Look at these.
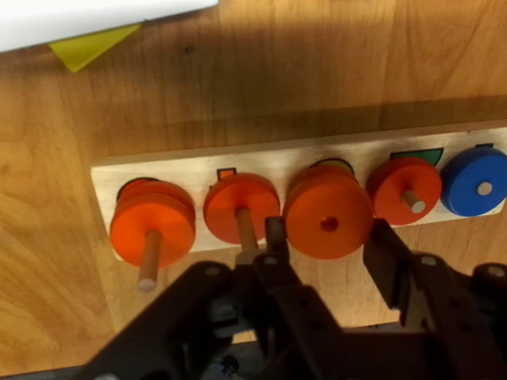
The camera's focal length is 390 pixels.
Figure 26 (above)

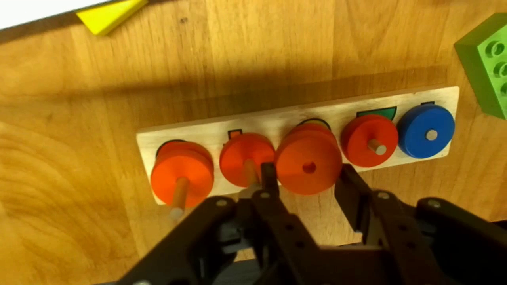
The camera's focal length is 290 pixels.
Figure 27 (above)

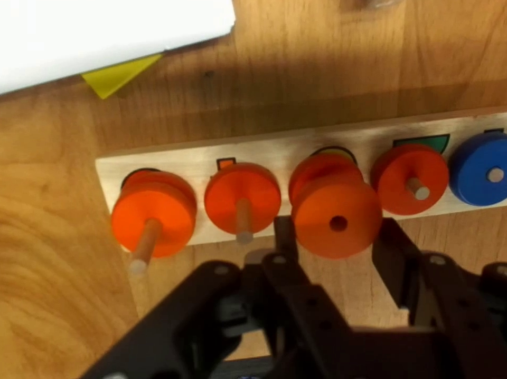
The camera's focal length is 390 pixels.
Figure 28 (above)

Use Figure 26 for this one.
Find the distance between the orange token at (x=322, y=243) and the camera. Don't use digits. Sixteen centimetres
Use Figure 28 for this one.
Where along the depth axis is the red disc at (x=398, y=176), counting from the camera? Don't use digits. Eighteen centimetres
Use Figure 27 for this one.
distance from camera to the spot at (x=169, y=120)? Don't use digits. Nineteen centimetres
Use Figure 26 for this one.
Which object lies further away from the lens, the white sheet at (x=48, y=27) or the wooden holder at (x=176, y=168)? The wooden holder
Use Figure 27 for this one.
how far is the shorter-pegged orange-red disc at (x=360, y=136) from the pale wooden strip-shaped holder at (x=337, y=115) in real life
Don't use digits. Two centimetres
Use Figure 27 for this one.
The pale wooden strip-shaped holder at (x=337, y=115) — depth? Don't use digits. Eighteen centimetres
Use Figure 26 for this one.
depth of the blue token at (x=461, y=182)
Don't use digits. Eighteen centimetres
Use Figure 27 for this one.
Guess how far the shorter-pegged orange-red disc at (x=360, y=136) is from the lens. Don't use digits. Eighteen centimetres
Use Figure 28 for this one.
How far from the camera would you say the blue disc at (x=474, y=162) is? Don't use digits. Eighteen centimetres
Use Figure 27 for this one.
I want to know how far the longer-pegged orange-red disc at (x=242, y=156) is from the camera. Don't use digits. Eighteen centimetres
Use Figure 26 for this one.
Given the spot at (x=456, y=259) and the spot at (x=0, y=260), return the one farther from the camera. The spot at (x=456, y=259)
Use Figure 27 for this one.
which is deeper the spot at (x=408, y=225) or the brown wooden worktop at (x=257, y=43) The brown wooden worktop at (x=257, y=43)
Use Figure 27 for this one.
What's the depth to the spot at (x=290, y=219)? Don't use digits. Ten centimetres
